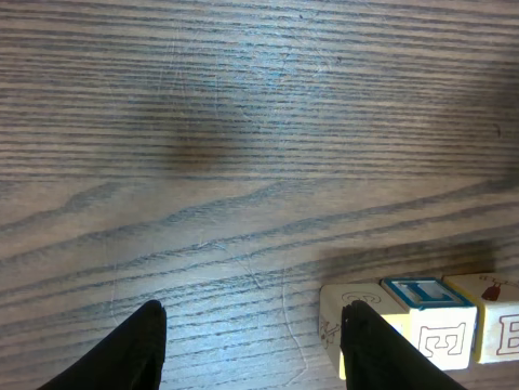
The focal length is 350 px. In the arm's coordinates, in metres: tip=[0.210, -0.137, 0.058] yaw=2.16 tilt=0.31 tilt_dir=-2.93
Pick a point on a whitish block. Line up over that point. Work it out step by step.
Whitish block: pixel (513, 308)
Where the gripper would land: (231, 243)
Gap right in the image ~ 0.120 m
Gap up in the image ~ -0.024 m
Image right, in the arm's axes = (cos(yaw), sin(yaw)) = (cos(2.16), sin(2.16)) = (-0.556, 0.831)
Image up, in the arm's axes = (-sin(yaw), cos(yaw)) = (-0.831, -0.556)
Move = gap right * image right + gap up * image up = 0.120 * (-0.556, 0.831) + (-0.024) * (-0.831, -0.556) = (-0.047, 0.113) m
Goal = tip + move = (0.210, -0.137) + (-0.047, 0.113) = (0.163, -0.024) m
Distance to move = sqrt((-0.047)**2 + 0.113**2) = 0.122 m
Already lined up (within 0.02 m)? 0.122 >= 0.02, so no
